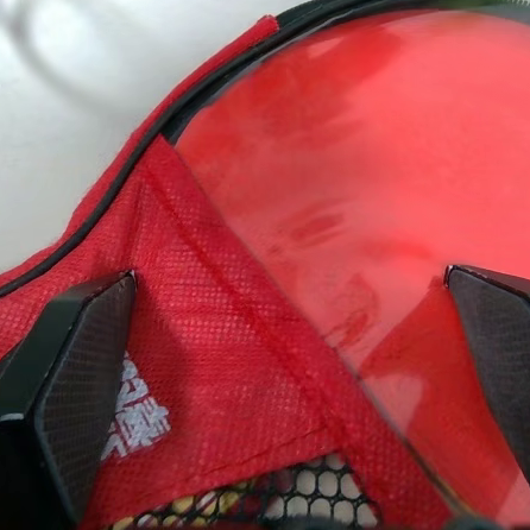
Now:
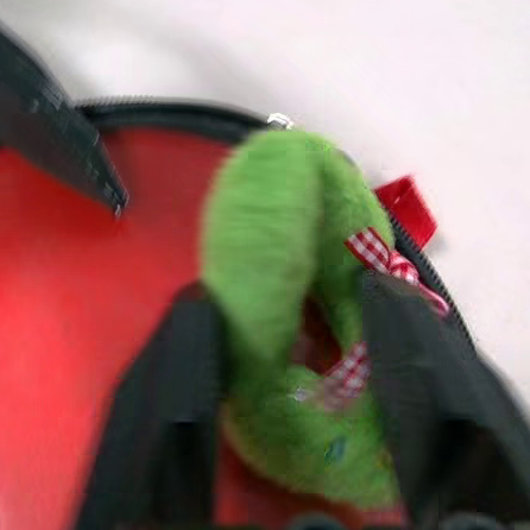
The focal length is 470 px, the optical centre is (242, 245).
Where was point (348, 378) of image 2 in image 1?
out of view
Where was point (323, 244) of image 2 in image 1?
out of view
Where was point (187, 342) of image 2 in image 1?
on the gripper
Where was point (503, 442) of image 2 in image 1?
on the gripper
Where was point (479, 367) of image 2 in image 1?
on the gripper
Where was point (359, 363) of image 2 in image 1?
out of view
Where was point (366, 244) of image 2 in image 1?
out of view
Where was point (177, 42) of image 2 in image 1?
out of view
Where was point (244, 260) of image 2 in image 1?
out of view
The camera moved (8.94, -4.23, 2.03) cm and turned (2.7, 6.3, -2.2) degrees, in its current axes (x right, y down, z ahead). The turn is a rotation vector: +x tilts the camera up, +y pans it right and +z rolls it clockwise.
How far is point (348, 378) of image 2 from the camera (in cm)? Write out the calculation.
Same point in image 1: out of view, so can't triangulate
Depth ≈ 9.0 cm
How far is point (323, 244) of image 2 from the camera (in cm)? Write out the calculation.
Same point in image 1: out of view, so can't triangulate
Depth ≈ 9.8 cm
